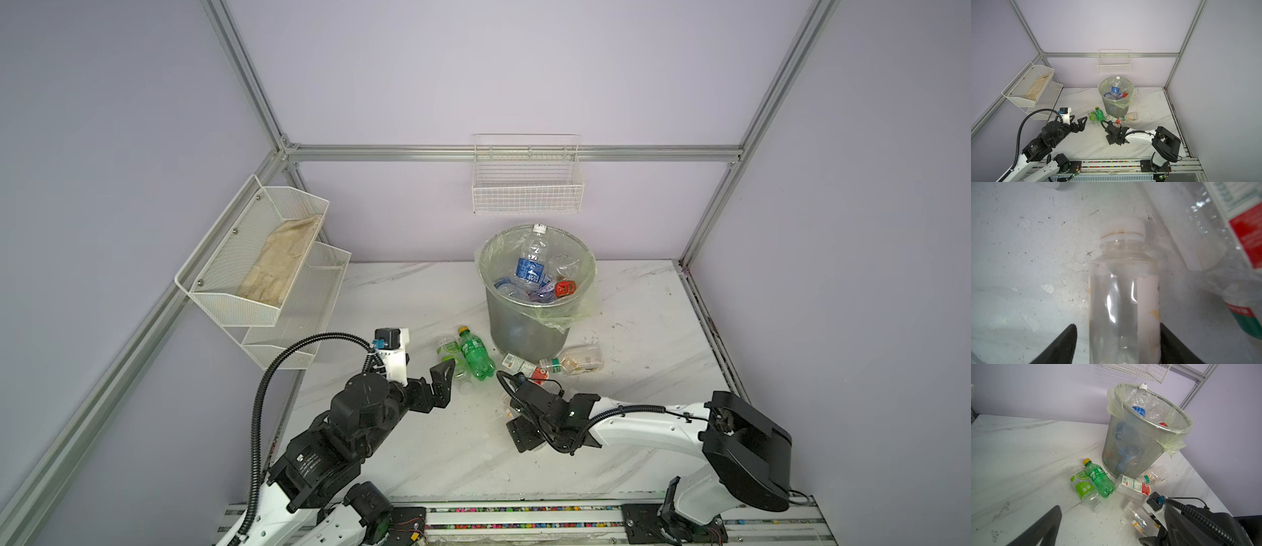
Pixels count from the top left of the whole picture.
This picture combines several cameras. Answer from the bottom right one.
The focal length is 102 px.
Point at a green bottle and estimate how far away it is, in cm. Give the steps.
Pixel: (1100, 480)
Endpoints: (1084, 460), (1110, 493)
Size in the image = √((1110 − 1084)² + (493 − 460)²) = 42 px
True size ≈ 15.7 cm
Depth = focal length × true size / size in the image = 102 × 15.7 / 42 = 38.1 cm
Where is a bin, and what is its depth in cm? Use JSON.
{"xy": [1129, 446], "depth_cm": 32.0}
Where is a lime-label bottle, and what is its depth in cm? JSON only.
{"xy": [1084, 488], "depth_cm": 32.7}
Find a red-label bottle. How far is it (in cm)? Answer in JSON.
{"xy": [1133, 486], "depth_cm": 37.9}
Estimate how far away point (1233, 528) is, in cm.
14.7
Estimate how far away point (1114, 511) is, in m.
0.368
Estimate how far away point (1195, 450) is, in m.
0.728
